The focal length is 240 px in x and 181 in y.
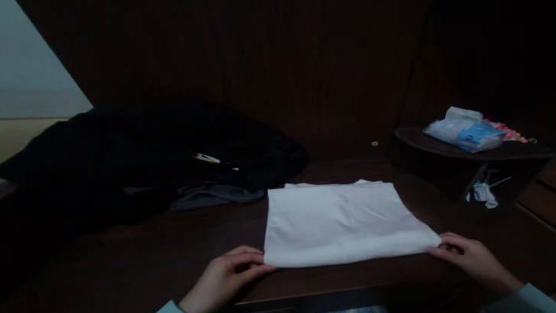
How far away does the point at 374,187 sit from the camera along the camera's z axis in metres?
0.468

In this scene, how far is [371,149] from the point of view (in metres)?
0.642

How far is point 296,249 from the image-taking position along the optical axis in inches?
12.51

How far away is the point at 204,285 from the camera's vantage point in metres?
0.286

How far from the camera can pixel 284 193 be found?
1.603ft

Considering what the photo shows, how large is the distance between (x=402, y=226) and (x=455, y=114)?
1.269 feet

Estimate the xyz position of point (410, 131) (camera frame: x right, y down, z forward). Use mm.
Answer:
(332, -83, 546)

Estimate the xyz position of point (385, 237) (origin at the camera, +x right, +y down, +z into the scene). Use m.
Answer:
(0.157, 0.157, 0.305)

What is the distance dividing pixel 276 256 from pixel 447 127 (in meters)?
0.493

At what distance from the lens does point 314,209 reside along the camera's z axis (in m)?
0.427

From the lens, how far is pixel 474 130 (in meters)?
0.422

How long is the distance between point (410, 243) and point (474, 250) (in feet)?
0.292

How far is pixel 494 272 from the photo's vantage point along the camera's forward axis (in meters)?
0.219

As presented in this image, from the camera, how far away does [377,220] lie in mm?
362

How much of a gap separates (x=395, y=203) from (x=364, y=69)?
0.415m

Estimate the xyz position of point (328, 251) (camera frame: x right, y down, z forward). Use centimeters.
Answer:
(6.9, 17.6, 30.5)

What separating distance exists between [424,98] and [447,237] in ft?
1.509

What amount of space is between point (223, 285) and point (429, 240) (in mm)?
291
